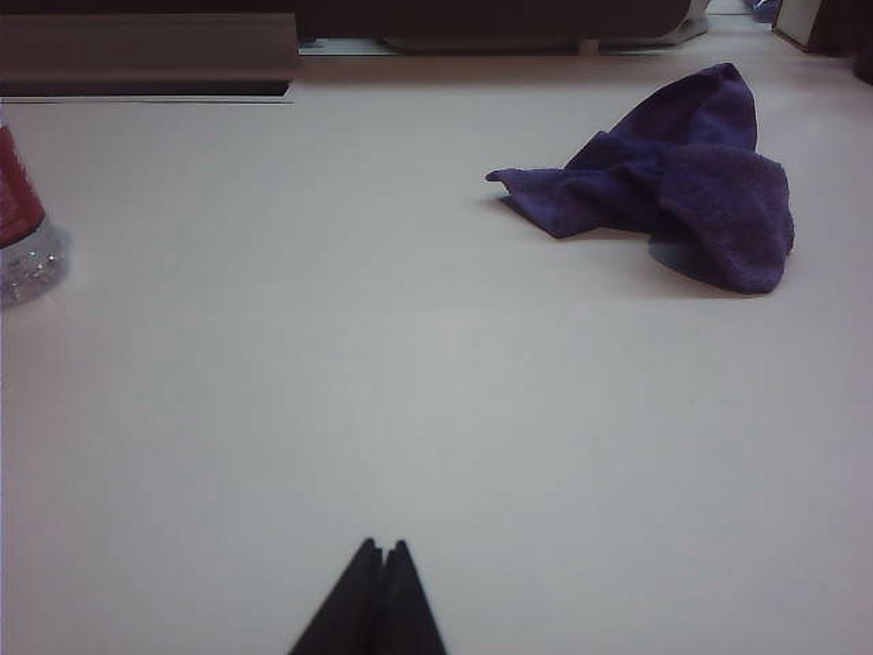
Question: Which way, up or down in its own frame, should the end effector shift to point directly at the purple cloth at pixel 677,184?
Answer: down

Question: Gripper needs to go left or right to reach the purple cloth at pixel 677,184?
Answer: right

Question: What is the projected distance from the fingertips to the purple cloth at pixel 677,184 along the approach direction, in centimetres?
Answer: ~28.2 cm

